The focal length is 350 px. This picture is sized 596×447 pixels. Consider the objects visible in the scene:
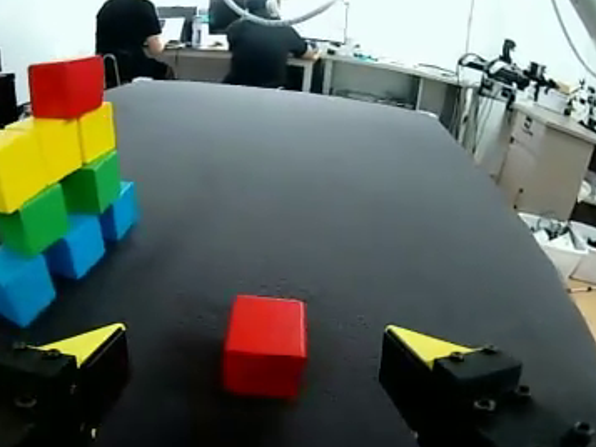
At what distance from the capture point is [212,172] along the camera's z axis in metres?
0.319

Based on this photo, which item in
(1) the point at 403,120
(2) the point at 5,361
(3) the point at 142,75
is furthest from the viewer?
(3) the point at 142,75

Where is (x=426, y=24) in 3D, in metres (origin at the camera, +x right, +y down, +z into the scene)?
(1.104, -1.592, 2.410)

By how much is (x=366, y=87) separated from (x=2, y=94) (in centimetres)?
253.9

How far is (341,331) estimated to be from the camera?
174mm

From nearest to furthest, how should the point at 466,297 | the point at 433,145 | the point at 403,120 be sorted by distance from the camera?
the point at 466,297, the point at 433,145, the point at 403,120

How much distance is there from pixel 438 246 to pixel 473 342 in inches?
3.80

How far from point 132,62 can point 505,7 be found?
9.868 feet

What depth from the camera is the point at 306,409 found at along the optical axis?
13.2cm

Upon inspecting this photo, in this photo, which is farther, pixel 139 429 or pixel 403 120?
pixel 403 120

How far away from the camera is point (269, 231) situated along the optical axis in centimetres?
24.7

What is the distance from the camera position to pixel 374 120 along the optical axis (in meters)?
0.571

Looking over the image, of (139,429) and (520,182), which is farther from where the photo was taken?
(520,182)

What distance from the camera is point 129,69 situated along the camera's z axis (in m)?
1.917

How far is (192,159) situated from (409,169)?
24.2cm

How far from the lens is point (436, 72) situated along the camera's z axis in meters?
2.306

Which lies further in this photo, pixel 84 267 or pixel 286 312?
pixel 84 267

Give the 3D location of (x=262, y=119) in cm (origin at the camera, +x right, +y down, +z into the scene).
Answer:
(-5.0, -15.4, 50.2)

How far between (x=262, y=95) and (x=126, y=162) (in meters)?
0.389

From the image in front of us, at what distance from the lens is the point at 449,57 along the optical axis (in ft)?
8.218

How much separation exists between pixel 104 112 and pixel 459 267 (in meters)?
0.254

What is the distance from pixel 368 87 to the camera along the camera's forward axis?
2662 millimetres

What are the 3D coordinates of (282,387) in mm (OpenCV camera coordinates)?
(-4, 66, 131)
